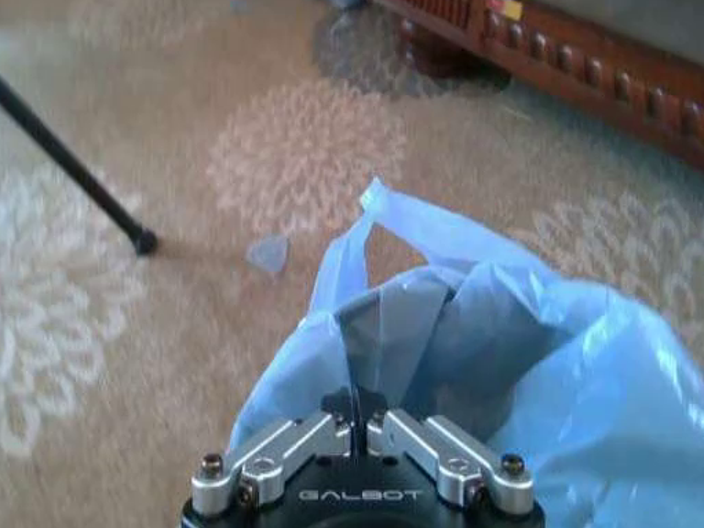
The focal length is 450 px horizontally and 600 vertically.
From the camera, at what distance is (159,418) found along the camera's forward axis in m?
0.478

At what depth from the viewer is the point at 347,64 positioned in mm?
896

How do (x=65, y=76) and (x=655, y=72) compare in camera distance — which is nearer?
(x=655, y=72)

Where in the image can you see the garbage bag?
[503, 339]

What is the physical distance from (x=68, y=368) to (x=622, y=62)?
0.740 metres

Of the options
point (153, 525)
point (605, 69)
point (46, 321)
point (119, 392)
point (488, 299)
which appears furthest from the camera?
point (605, 69)

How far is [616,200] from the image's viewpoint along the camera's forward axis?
2.206ft

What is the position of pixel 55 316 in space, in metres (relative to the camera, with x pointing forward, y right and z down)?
(0.549, -0.379, 0.050)

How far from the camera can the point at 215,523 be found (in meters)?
0.113

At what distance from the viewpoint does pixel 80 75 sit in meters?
0.889

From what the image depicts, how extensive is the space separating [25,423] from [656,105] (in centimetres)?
79.5

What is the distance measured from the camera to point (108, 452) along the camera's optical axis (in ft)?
1.496

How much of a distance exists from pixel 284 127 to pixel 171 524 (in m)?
0.514

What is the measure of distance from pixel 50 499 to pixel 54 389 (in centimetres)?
10.4

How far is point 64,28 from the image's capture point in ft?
3.310

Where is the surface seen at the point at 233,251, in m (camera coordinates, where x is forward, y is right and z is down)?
(0.615, -0.165, -0.013)

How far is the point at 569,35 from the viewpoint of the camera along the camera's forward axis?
62.4cm

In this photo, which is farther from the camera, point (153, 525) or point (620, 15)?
point (620, 15)
